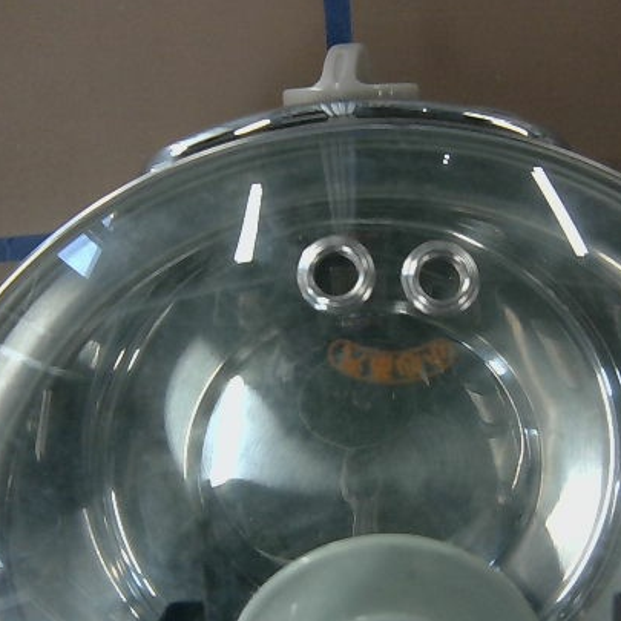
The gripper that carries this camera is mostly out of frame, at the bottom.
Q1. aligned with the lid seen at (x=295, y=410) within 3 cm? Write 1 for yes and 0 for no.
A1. 0

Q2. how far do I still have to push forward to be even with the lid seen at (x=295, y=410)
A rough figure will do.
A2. 10 cm.

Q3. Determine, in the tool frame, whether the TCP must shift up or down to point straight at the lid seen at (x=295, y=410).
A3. Up.

